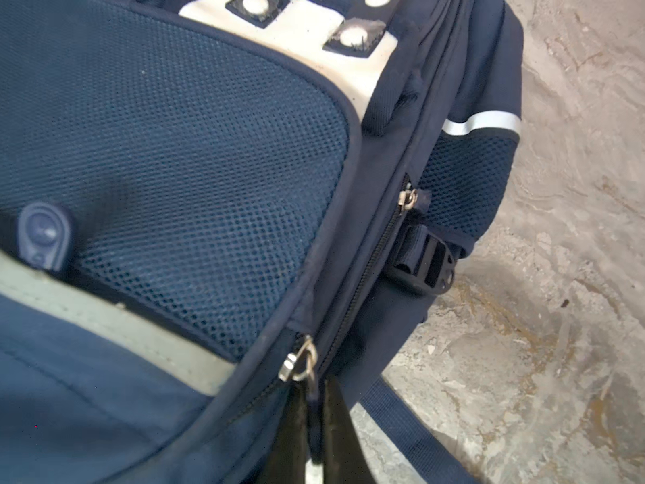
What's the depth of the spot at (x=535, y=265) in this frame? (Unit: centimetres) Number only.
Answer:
21.9
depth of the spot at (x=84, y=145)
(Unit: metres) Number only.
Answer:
0.084
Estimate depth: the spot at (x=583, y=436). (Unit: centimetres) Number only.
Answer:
19.9
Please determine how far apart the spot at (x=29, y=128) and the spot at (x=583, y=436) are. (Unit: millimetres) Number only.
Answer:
345
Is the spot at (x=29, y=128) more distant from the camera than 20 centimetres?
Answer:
no
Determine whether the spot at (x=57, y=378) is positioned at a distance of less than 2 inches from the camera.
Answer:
no
